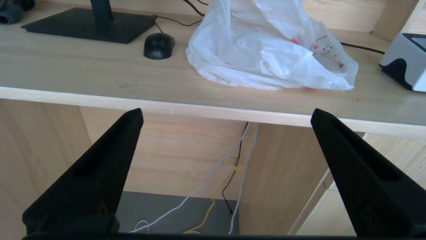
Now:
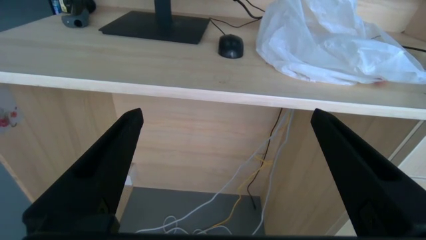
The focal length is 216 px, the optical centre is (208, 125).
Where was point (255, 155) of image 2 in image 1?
[227, 159]
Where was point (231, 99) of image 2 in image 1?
[126, 105]
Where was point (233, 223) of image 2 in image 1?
[206, 228]
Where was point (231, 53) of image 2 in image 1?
[156, 53]
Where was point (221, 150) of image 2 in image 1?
[192, 153]
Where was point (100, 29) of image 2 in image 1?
[23, 26]
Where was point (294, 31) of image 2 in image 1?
[218, 29]
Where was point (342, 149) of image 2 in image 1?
on the gripper
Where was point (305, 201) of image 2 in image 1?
[266, 210]
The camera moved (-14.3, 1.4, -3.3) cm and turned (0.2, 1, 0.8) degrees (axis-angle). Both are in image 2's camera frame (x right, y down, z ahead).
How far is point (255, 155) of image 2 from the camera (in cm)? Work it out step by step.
In image 1: (227, 159)
Lens distortion: small
Without the rotation = (227, 159) rotated by (-0.2, -1, -0.8) degrees = (224, 159)
Disparity in x = 224 - 255 = -31 px
Pixels from centre = 224 - 208 = 16 px
Depth = (focal length × move right - pixels from centre × move ahead) / disparity = (216 × (-14.3) - 16 × (-3.3)) / (-31) = (-3088.8 - (-52.8)) / (-31) = -3036 / (-31) = 97.9 cm
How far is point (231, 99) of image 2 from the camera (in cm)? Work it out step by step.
In image 1: (126, 105)
Lens distortion: small
Without the rotation = (126, 105) rotated by (-0.2, -1, -0.8) degrees = (121, 107)
Disparity in x = 121 - 231 = -110 px
Pixels from centre = 121 - 208 = -87 px
Depth = (focal length × move right - pixels from centre × move ahead) / disparity = (216 × (-14.3) - (-87) × (-3.3)) / (-110) = (-3088.8 - 287.1) / (-110) = -3375.9 / (-110) = 30.7 cm
